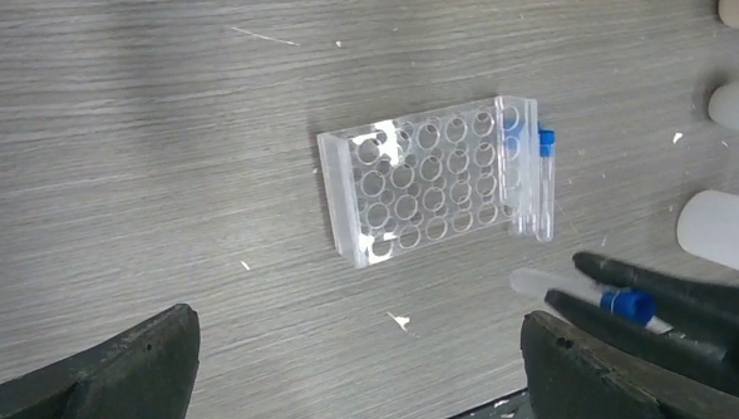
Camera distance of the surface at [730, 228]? Approximately 44.1 cm.
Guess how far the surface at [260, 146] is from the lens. Approximately 30.7 cm.
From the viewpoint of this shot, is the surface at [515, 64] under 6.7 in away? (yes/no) No.
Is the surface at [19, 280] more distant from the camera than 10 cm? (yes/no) Yes.
